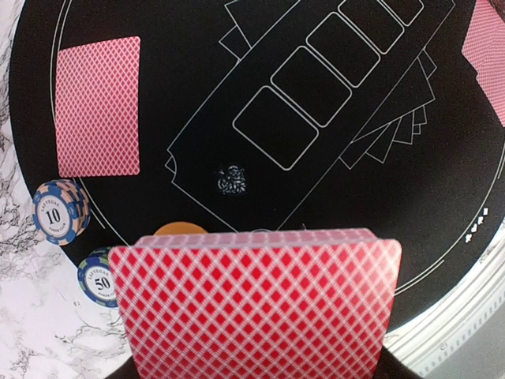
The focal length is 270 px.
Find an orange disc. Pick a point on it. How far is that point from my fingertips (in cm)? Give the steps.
Where the fingertips would meet: pixel (259, 333), depth: about 9.3 cm
Orange disc: pixel (167, 228), depth: about 16.4 cm
Forward = object depth - fingertip depth = 16.4 - 9.3 = 7.1 cm
Right of the fingertips: about -5.9 cm
Down from the fingertips: about -3.1 cm
Distance = sqrt(forward^2 + right^2 + down^2) = sqrt(7.1^2 + (-5.9)^2 + (-3.1)^2) = 9.7 cm
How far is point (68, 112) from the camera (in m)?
0.14
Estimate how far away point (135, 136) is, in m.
0.15
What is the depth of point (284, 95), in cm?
15.3
